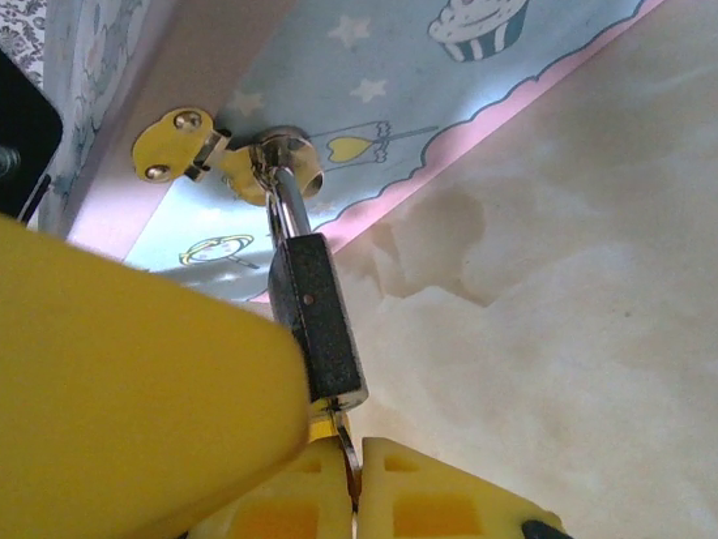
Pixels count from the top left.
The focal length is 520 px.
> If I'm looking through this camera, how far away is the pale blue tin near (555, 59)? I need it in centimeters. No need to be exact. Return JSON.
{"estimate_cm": 10}
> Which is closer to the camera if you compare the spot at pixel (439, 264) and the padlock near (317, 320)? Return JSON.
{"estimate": "padlock near (317, 320)"}
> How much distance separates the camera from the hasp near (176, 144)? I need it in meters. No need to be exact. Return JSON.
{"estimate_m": 0.09}
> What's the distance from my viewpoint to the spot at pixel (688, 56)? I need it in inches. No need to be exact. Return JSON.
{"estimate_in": 3}
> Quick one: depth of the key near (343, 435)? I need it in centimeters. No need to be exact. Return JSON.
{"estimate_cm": 9}
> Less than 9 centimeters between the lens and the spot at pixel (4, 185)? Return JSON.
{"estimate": false}
